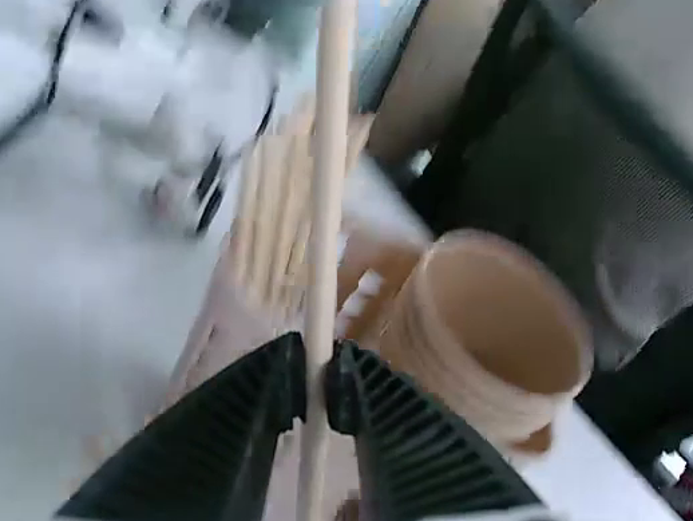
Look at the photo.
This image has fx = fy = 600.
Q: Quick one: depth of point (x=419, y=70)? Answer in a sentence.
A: From the lens, point (x=419, y=70) is about 113.0 cm away.
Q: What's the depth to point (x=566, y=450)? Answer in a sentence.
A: In camera coordinates, point (x=566, y=450) has a depth of 48.6 cm.
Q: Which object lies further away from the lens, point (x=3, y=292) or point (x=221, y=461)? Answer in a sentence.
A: Of point (x=3, y=292) and point (x=221, y=461), the camera is farther from point (x=3, y=292).
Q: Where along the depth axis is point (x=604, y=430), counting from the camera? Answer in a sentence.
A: Measured from the camera, point (x=604, y=430) is 69.9 cm away.
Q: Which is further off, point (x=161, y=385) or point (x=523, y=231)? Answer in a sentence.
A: Of point (x=161, y=385) and point (x=523, y=231), the one sitting further away is point (x=523, y=231).
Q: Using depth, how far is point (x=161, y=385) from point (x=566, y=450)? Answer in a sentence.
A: The segment joining point (x=161, y=385) and point (x=566, y=450) has a length of 32.3 cm.
